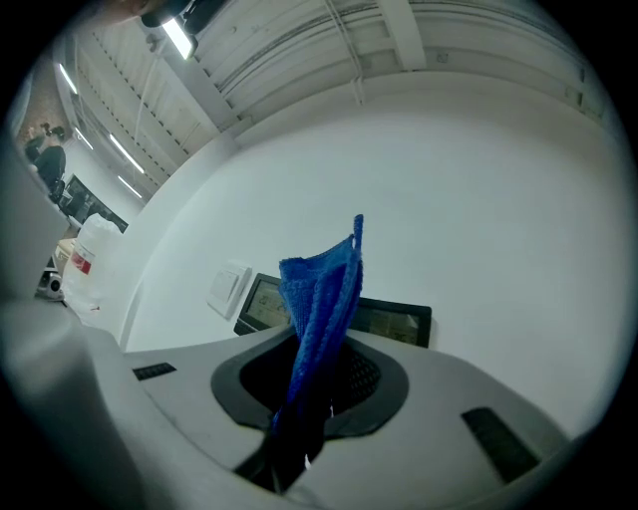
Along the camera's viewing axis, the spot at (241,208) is thirty-six centimetres out.
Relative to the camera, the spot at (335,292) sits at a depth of eight centimetres.
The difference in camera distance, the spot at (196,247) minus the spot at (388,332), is twenty-eight centimetres.
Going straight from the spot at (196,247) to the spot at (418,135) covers sixty-four centimetres.
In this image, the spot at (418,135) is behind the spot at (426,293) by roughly twelve centimetres.
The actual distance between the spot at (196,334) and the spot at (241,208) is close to thirty-one centimetres.
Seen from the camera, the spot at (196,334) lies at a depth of twenty-two centimetres.
